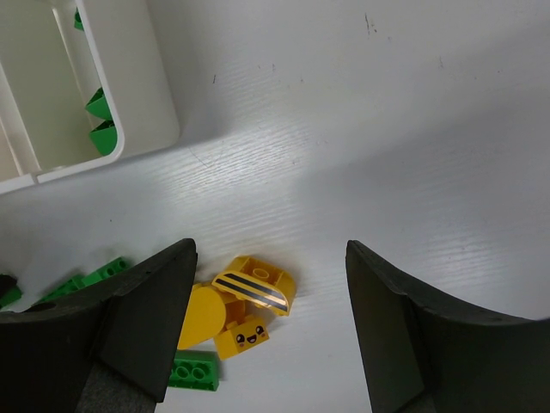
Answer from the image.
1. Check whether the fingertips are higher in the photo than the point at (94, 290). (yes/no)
yes
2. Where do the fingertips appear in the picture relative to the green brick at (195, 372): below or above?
above
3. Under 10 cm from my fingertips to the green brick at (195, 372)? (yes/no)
no
